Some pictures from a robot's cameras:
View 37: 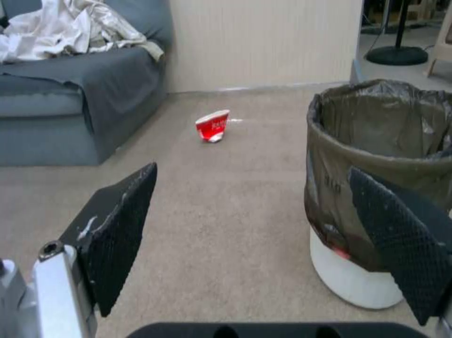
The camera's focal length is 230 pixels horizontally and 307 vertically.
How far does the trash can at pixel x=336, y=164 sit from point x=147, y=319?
39.5 centimeters
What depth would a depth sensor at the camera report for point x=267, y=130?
103.8 centimeters
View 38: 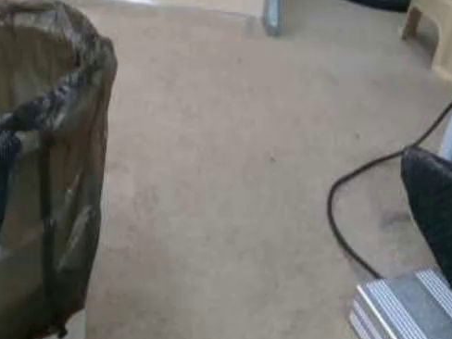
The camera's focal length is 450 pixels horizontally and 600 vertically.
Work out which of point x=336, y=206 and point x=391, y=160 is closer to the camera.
Point x=336, y=206
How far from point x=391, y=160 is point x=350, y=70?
39.2 centimeters
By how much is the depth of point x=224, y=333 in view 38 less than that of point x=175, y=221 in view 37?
9.3 centimeters
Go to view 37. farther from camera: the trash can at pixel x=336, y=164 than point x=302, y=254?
No
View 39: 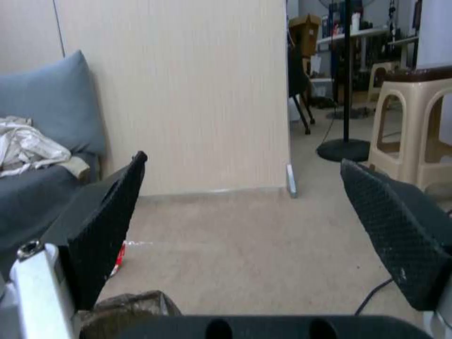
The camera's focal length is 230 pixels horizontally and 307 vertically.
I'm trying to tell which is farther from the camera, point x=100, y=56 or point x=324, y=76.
Point x=324, y=76
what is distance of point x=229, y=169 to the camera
139.1 centimeters
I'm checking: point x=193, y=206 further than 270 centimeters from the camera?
No
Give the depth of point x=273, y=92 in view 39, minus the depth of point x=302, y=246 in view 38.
57.3 centimeters
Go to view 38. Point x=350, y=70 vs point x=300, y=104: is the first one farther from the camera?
Yes
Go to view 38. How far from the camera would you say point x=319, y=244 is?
69.6 centimeters
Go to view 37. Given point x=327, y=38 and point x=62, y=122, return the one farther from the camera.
Point x=327, y=38
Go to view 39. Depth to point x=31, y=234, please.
100.8 centimeters
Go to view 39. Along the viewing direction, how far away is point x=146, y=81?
133.1 centimeters
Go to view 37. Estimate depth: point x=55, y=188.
79.3 centimeters
